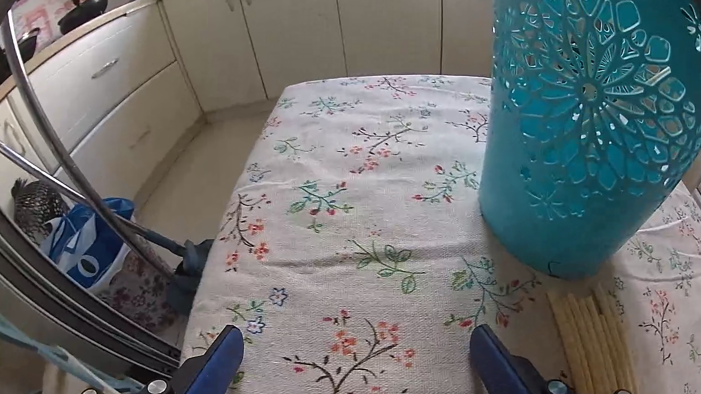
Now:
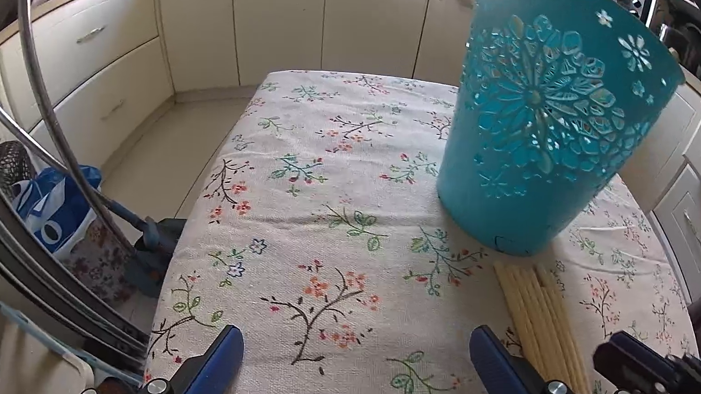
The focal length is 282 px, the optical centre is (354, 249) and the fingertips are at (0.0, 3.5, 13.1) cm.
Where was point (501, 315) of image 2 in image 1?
[553, 353]
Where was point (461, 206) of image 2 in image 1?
[508, 228]
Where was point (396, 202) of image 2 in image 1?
[433, 228]
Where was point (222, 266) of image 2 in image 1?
[241, 322]
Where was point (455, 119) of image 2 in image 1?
[492, 121]
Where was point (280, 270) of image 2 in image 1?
[303, 325]
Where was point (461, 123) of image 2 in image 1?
[500, 128]
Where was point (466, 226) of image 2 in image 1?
[515, 249]
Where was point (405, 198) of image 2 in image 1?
[443, 222]
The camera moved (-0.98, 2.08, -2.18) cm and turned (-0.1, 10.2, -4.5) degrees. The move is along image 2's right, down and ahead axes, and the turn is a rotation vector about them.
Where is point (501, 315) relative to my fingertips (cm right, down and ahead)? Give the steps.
Same point in image 1: (553, 353)
Lens distortion: too large to triangulate
Depth by eye: about 13.9 cm
Right of the camera: about 8.2 cm
Down from the camera: about 3.7 cm
From the fingertips = (right, down, depth) - fingertips = (8.2, 3.7, 13.9) - (0.0, 3.5, 13.1) = (8.2, 0.2, 0.8) cm
Would the fingertips close on that exact spot? no
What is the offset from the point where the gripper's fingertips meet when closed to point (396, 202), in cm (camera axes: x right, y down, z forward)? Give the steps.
Same point in image 1: (433, 228)
Lens distortion: small
Corrected for the turn = (433, 228) rotated by (0.1, -10.2, 4.5) degrees = (382, 232)
Disparity in y = 232 - 202 = 30 px
Pixels from centre = 232 - 249 = -17 px
Depth = (focal length * move down - pixels from centre * move ahead) / disparity = (282 * 2.08 - (-17) * (-2.18)) / 30 = (586.56 - 37.06) / 30 = 549.5 / 30 = 18.3 cm
Right of the camera = (x - centre x) * depth / focal length = (396 - 354) * 18.3 / 282 = 2.7 cm
Down from the camera = (y - centre y) * depth / focal length = (202 - 249) * 18.3 / 282 = -3.1 cm
From the fingertips = (right, down, depth) - fingertips = (2.7, -3.1, 18.3) - (0.0, 3.5, 13.1) = (2.7, -6.6, 5.2) cm
Would the fingertips close on that exact spot? no
